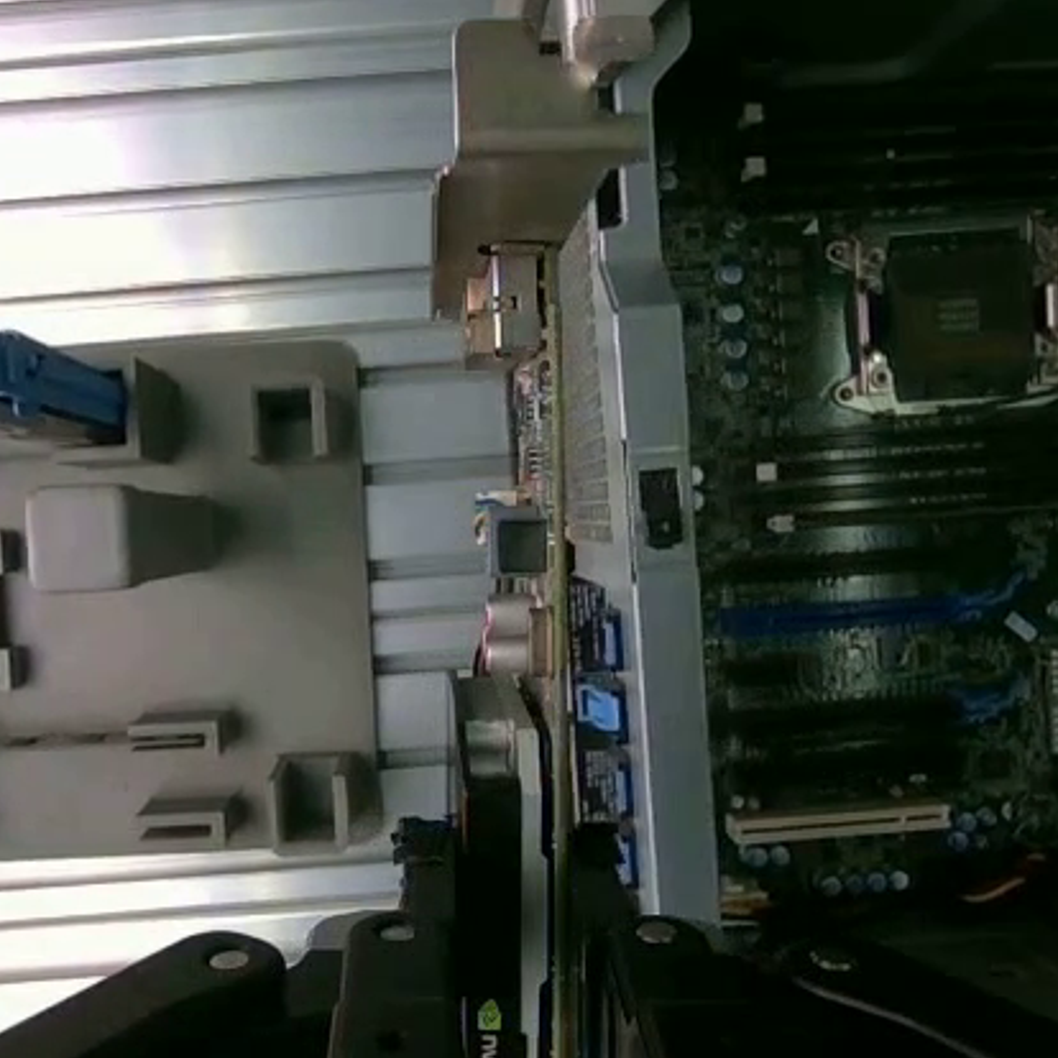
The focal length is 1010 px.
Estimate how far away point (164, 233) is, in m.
0.413
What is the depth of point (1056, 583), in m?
0.403
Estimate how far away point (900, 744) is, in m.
0.405
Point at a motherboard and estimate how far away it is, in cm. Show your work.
Pixel: (974, 302)
Opposite edges: (963, 79), (995, 876)
Size in the image = sqrt((995 - 963)^2 + (876 - 79)^2) = 798 px
Real size: about 31.4 cm
Distance = focal length * real size / size in the image = 1010 * 31.4 / 798 = 39.7 cm
